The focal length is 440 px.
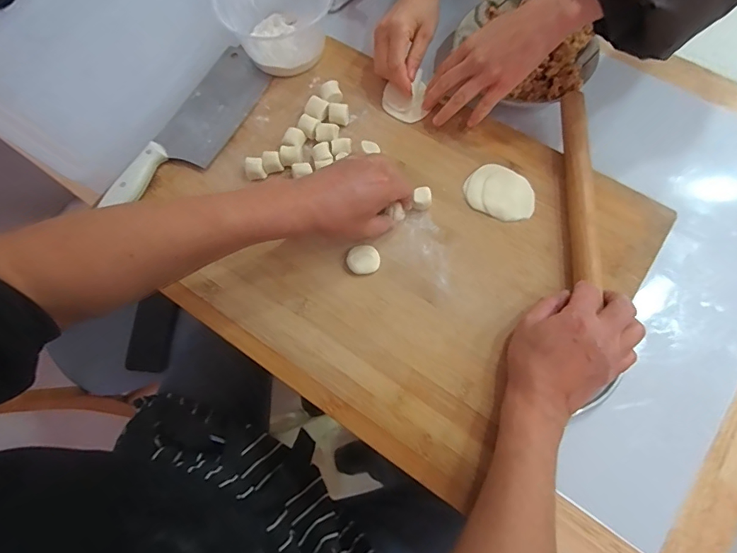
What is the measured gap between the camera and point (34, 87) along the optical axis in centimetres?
53.9

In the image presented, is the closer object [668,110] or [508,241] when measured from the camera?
[508,241]

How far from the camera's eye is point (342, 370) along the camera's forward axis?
44.9 cm

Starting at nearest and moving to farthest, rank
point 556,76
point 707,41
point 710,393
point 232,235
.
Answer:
point 232,235
point 710,393
point 556,76
point 707,41

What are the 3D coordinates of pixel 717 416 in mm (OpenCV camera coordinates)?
(344, 138, 435)

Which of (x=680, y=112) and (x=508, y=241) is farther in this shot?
(x=680, y=112)

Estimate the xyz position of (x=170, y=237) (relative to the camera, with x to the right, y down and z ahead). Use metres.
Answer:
(-0.159, -0.031, 0.353)

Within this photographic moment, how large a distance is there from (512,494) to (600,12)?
0.456m

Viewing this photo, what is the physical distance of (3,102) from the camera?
526 millimetres

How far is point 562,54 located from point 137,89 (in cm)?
51.7

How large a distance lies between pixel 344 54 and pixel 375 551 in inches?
25.02

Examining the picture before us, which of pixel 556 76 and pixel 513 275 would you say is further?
pixel 556 76

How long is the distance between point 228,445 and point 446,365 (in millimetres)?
302

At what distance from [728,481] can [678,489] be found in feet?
0.150

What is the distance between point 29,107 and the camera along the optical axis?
530mm

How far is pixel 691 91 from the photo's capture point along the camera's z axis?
0.554 m

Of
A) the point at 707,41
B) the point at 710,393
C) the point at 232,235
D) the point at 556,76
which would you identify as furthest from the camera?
the point at 707,41

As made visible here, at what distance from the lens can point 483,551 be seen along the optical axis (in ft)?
1.072

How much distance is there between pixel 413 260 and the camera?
1.584 feet

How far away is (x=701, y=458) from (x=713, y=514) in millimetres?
48

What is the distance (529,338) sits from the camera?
0.405 metres

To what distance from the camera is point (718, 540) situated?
401 millimetres

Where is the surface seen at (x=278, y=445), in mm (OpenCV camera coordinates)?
(-118, 221, 577)
